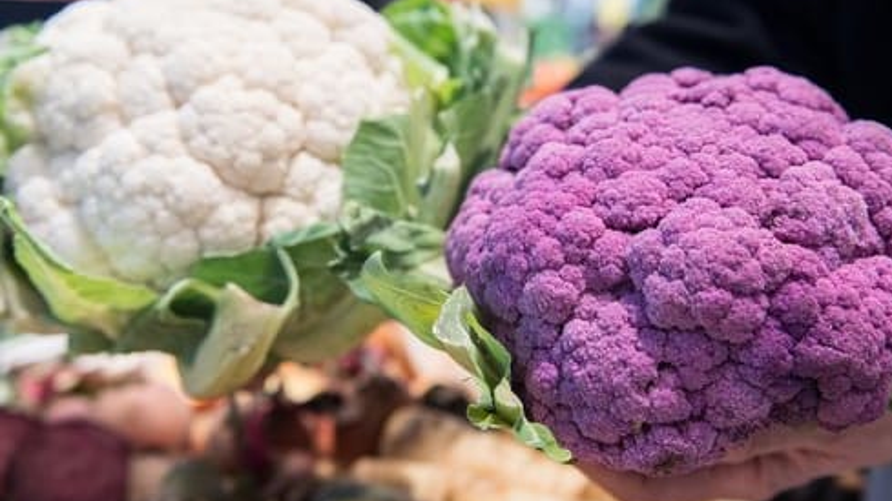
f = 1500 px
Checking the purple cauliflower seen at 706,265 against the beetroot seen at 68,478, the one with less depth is the purple cauliflower.
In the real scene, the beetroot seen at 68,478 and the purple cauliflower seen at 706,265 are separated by 41.5 centimetres, point to point.
